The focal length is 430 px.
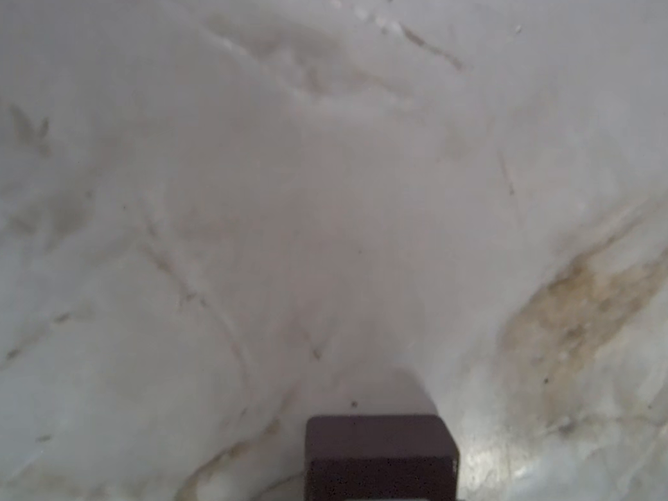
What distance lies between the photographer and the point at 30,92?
0.265ft

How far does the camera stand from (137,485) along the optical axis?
91 millimetres

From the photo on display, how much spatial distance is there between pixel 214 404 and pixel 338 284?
0.04m

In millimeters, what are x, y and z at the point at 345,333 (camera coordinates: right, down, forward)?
(3, 16, 88)

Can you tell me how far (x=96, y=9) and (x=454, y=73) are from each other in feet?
0.21

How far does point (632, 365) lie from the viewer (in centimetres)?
9.0

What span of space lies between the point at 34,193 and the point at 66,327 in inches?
0.95

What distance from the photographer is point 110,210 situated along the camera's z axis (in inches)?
3.29

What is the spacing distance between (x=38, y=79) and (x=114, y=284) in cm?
3.6

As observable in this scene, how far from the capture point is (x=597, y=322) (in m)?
0.09

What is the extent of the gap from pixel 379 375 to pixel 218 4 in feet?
0.24

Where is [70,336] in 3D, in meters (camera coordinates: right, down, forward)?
(-0.051, 0.016, 0.086)

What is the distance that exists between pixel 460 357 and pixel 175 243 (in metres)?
0.06

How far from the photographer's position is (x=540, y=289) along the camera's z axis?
0.287 ft

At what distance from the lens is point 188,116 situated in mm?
82

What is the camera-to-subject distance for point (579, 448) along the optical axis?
93mm

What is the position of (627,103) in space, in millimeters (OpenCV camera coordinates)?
(57, -27, 83)

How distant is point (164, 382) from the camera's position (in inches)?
3.47
